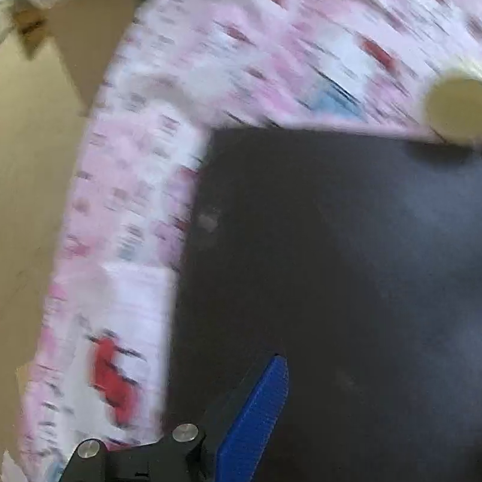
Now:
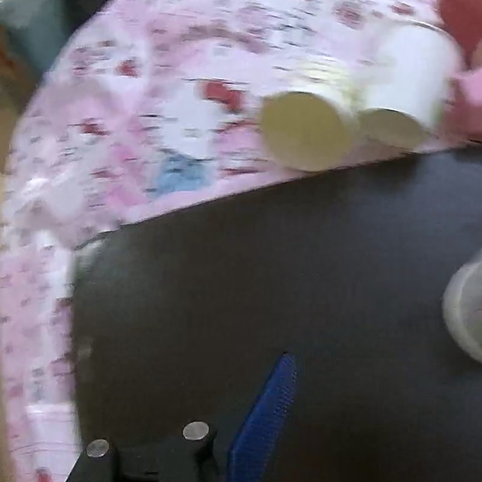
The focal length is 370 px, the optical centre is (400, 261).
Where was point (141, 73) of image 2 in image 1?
[286, 6]
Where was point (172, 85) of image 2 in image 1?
[328, 28]
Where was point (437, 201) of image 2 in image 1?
out of view
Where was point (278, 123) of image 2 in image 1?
[447, 96]
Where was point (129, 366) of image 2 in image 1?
[264, 245]
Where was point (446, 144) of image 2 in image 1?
out of view
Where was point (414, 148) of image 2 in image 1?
out of view
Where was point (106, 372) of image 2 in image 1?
[232, 246]
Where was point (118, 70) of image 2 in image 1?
out of view
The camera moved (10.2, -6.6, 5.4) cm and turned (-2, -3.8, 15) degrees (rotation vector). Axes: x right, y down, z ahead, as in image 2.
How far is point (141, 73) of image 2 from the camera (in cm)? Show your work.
Match in image 1: (286, 6)
Lens distortion: too large to triangulate
Estimated depth ≈ 29.8 cm
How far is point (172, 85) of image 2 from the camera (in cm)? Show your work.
Match in image 1: (328, 28)
Lens distortion: too large to triangulate
Estimated depth ≈ 28.5 cm
